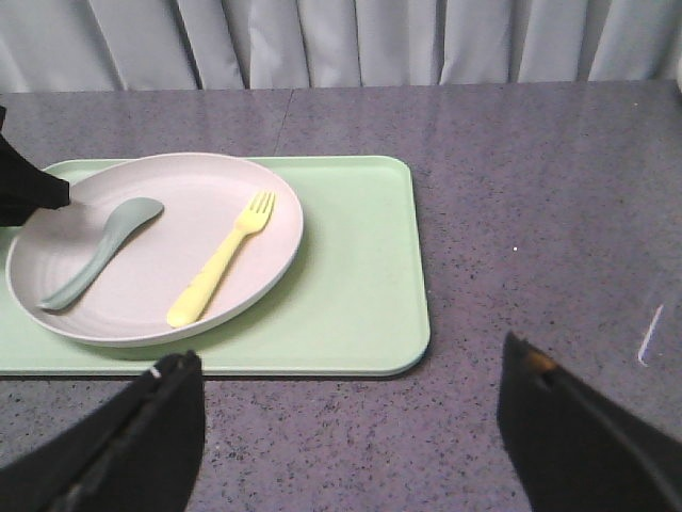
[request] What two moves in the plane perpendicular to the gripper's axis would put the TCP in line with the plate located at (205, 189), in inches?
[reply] left 5.2 inches, down 2.2 inches
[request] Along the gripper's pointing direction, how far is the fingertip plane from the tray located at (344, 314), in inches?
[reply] roughly 9.6 inches
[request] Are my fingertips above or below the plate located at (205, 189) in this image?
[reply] below
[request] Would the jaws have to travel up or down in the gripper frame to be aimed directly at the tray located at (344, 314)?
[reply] down
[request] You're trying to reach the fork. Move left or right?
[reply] left
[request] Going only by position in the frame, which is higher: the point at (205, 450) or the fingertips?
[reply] the fingertips
